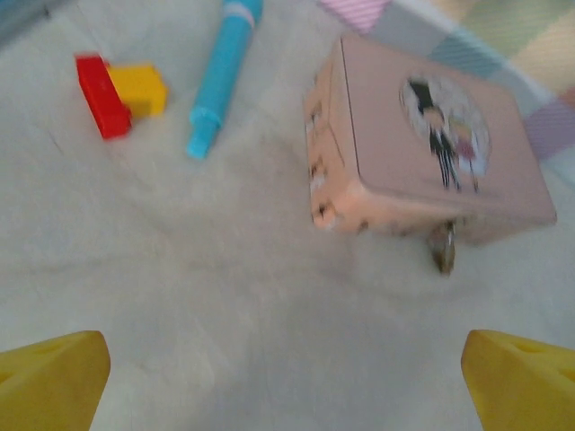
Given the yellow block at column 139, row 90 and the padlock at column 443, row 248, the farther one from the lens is the padlock.
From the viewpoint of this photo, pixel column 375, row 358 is 316 mm away.
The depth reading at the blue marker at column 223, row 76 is 331 mm.
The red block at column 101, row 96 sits 276 mm from the camera.
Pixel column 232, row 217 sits 315 mm from the camera.
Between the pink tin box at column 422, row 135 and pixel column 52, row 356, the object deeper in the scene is the pink tin box at column 422, row 135.
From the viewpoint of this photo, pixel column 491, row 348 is 81 mm away.
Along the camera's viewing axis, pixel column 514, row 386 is 74 mm out.
